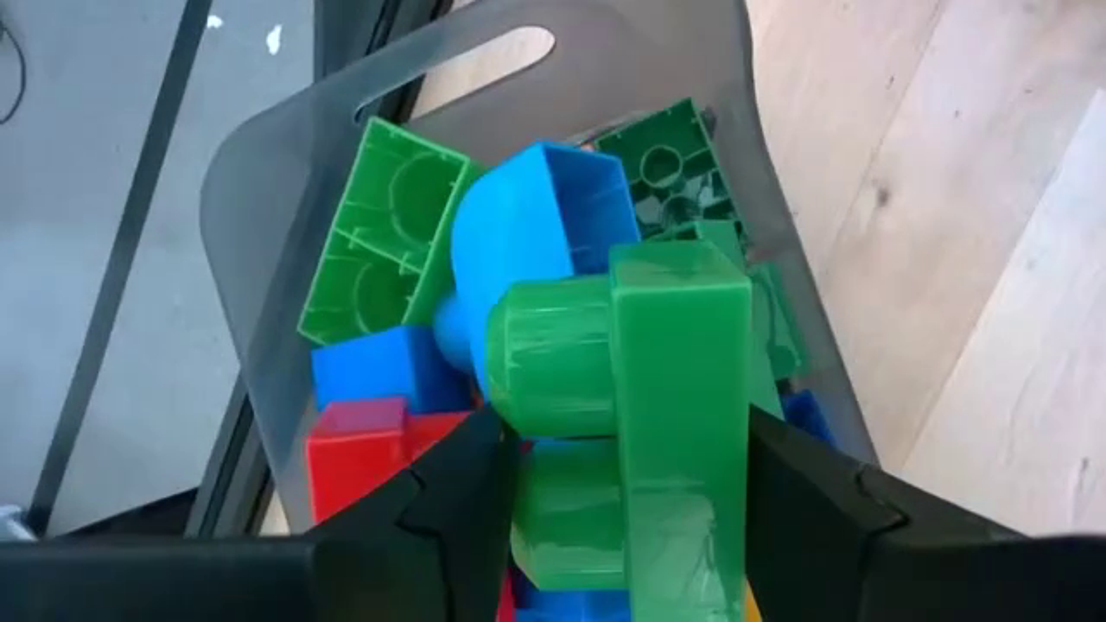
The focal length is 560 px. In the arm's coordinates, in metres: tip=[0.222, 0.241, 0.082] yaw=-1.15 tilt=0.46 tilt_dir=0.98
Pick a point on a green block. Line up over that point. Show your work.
Green block: at (624, 398)
Where the gripper would land: (609, 414)
Offset right in the image ≈ 0.007 m
Offset up in the image ≈ 0.007 m
Image right, in the arm's axes = (cos(yaw), sin(yaw)) = (cos(-1.15), sin(-1.15)) = (0.408, -0.913)
Image up, in the arm's axes = (-sin(yaw), cos(yaw)) = (0.913, 0.408)
Move = offset right × image right + offset up × image up = 0.007 × (0.408, -0.913) + 0.007 × (0.913, 0.408) = (0.009, -0.004) m
Goal = tip + move = (0.222, 0.241) + (0.009, -0.004) = (0.231, 0.237) m
Length of the move = √(0.009² + (-0.004)²) = 0.010 m
Already lined up (within 0.02 m)? 0.010 < 0.02, so yes
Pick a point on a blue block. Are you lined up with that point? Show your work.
Blue block: at (553, 206)
Where the gripper would land: (609, 414)
Offset right in the image ≈ -0.012 m
Offset up in the image ≈ 0.042 m
Image right, in the arm's axes = (cos(yaw), sin(yaw)) = (cos(-1.15), sin(-1.15)) = (0.408, -0.913)
Image up, in the arm's axes = (-sin(yaw), cos(yaw)) = (0.913, 0.408)
Move = offset right × image right + offset up × image up = -0.012 × (0.408, -0.913) + 0.042 × (0.913, 0.408) = (0.033, 0.028) m
Goal = tip + move = (0.222, 0.241) + (0.033, 0.028) = (0.255, 0.269) m
Length of the move = √(0.033² + 0.028²) = 0.043 m
Lined up (within 0.02 m)? 0.043 ≥ 0.02, so no
